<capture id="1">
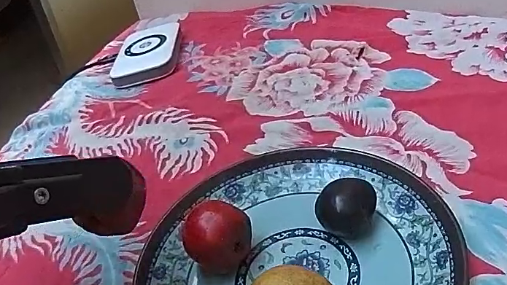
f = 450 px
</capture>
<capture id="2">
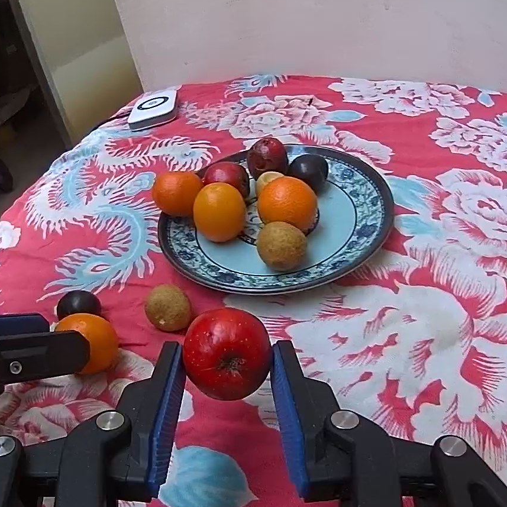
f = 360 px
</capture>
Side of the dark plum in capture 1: right.
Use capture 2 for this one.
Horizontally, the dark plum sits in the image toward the left.
